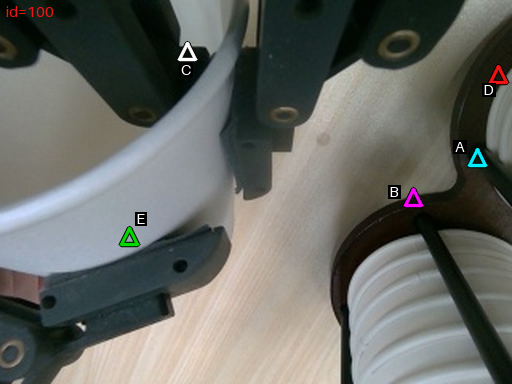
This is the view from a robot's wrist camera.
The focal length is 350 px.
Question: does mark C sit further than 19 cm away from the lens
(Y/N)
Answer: N

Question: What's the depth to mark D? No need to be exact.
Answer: 13 cm

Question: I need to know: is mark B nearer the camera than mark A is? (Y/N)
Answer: N

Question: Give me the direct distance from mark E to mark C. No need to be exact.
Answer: 4 cm

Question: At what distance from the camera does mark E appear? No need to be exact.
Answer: 8 cm

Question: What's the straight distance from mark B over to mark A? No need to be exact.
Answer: 4 cm

